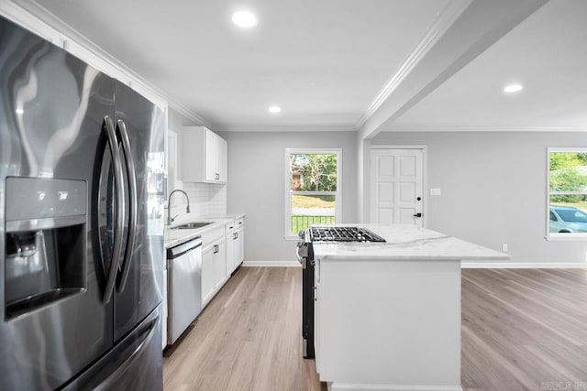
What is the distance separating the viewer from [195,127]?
13.4 ft

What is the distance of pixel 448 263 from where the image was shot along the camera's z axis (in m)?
1.78

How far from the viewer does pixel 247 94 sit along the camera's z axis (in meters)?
3.44

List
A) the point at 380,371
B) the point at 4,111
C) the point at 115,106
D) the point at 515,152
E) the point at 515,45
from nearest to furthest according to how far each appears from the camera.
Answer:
the point at 4,111 < the point at 115,106 < the point at 380,371 < the point at 515,45 < the point at 515,152

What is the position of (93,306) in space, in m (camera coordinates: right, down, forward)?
(-0.64, 0.35, 0.94)

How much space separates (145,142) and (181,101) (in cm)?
276

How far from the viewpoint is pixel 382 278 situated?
180 cm

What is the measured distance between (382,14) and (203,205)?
3769 millimetres

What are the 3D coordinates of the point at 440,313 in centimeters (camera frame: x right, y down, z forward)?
(88, 71, 177)

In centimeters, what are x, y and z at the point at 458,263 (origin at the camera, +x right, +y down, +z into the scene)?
(99, 41, 178)

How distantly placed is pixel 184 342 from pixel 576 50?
13.1ft

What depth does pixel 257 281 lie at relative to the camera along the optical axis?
14.1ft

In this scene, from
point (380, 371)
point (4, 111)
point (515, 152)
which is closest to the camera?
point (4, 111)

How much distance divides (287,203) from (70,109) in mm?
4376

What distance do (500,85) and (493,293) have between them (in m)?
2.53

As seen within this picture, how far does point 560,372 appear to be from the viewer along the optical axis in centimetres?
211

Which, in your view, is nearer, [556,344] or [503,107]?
[556,344]

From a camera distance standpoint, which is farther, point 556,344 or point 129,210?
point 556,344

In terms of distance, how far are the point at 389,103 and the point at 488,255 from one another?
6.65ft

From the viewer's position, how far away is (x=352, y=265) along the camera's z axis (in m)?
1.81

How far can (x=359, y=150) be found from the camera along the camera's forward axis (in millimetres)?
4984

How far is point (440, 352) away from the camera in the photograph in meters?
1.76

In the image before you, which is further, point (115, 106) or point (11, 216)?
point (115, 106)
